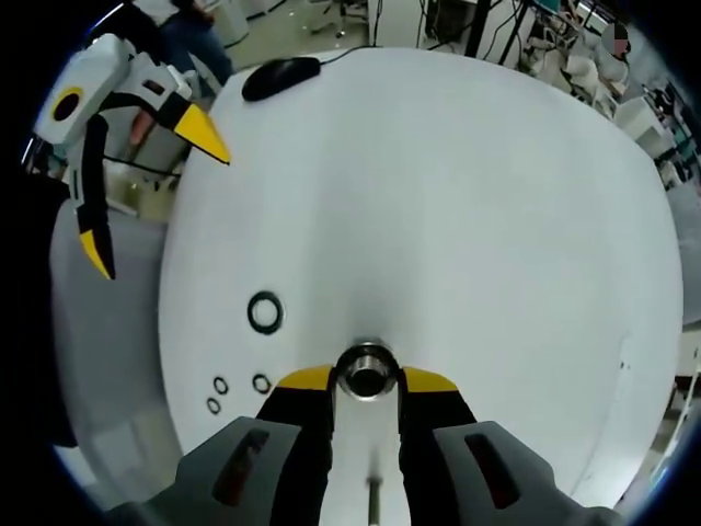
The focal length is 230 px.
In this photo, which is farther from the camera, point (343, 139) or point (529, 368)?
point (343, 139)

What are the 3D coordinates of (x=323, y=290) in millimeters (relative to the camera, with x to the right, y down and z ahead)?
(-27, 18, 178)

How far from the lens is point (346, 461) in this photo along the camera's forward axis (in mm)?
150

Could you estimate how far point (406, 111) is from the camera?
204 mm

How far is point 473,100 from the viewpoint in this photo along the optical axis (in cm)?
20.4

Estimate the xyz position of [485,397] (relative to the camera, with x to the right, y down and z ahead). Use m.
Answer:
(0.106, 0.108, 0.152)

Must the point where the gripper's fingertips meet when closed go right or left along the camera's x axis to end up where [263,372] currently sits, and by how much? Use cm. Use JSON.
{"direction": "left", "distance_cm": 8.4}

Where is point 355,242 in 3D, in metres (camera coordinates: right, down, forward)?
(-0.002, -0.020, 0.183)

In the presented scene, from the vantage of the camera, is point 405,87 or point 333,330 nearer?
point 333,330

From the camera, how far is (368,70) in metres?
0.222

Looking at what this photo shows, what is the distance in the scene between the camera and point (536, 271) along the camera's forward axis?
16.7 cm

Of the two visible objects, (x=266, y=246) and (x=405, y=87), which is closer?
(x=266, y=246)

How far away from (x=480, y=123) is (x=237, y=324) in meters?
0.321

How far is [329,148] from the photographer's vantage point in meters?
0.201

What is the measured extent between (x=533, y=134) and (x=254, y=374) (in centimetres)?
40.2

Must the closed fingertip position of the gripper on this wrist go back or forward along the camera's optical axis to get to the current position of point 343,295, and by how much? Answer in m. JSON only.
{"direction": "forward", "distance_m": 0.051}

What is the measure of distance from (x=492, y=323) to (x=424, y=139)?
17.9cm

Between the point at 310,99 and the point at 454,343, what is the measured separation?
294mm

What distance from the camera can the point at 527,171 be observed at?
0.184 m

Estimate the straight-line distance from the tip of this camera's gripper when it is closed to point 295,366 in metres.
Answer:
0.072

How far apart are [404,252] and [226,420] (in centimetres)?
23.0

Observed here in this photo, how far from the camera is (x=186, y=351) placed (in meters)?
0.178

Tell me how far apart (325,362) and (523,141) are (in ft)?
1.014

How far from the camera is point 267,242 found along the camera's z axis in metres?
0.189

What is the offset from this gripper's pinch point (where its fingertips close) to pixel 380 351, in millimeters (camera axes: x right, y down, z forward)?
(9, -13, 4)
